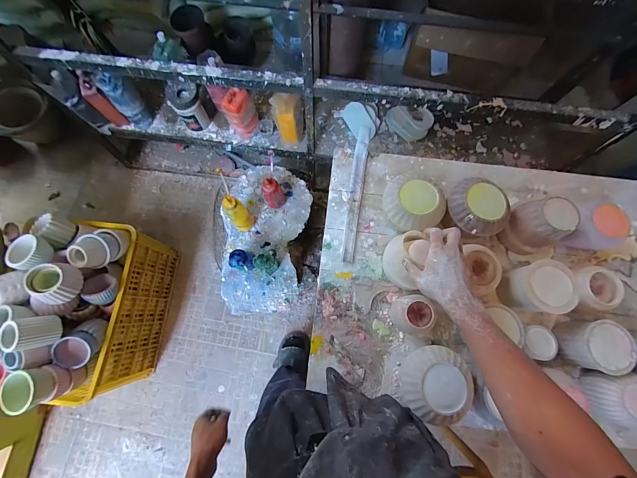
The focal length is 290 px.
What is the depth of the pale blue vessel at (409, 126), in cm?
118.7
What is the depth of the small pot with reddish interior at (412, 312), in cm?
58.9
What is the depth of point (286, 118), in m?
1.060
